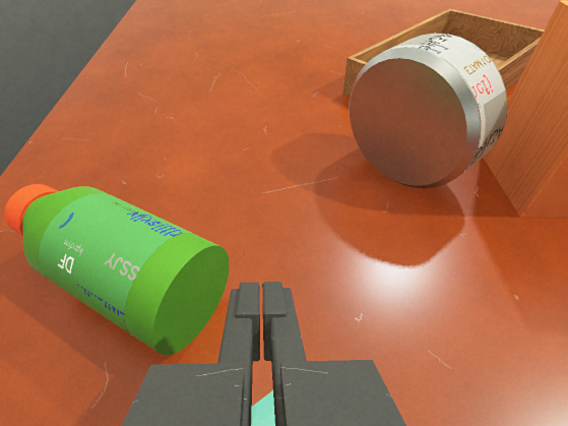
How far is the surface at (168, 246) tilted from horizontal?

12°

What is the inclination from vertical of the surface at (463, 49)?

75°

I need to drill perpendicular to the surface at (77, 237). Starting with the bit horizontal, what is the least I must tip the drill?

69°

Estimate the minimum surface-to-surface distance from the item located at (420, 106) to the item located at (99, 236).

0.12 m

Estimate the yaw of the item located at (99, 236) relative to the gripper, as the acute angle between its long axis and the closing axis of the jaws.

32°

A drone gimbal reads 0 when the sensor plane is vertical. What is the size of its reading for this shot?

48°

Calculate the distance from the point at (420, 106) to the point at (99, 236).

0.17 m

